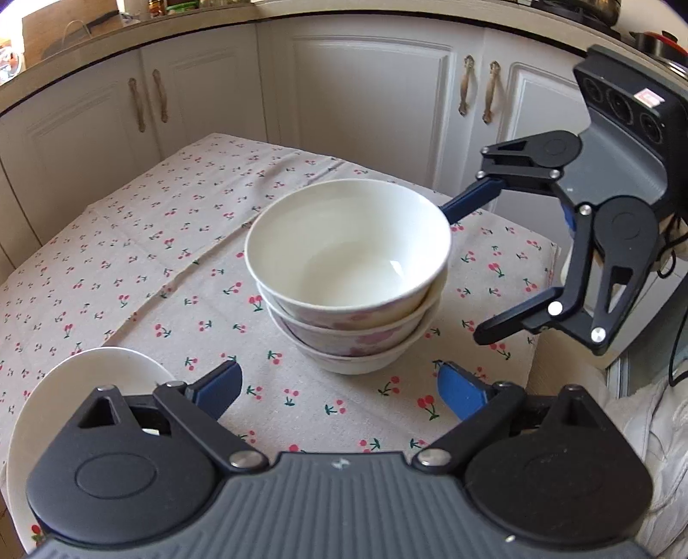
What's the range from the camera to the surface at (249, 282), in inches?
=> roughly 10.7 inches
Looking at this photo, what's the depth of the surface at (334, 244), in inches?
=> roughly 8.4 inches
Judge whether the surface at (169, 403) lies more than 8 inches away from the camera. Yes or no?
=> no
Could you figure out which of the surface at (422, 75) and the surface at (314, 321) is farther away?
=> the surface at (422, 75)
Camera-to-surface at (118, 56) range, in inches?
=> roughly 16.6 inches
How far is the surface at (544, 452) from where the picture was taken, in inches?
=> roughly 2.0 inches
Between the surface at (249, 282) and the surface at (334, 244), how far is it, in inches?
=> roughly 3.8 inches
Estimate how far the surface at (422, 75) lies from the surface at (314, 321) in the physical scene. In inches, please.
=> roughly 27.0 inches
